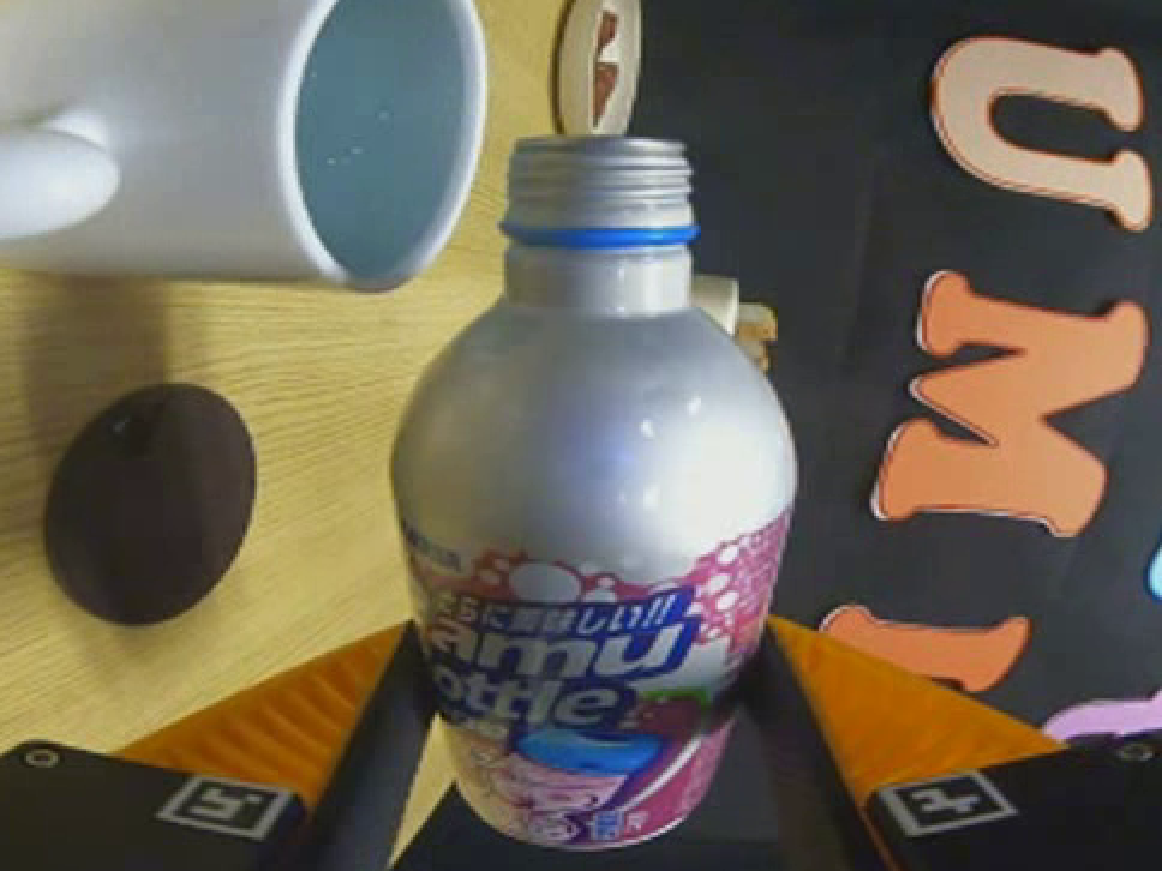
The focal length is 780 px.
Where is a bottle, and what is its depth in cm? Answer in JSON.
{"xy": [596, 437], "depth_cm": 10.1}
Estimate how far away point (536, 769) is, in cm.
11.9
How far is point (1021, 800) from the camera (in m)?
0.06
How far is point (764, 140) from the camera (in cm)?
69.1
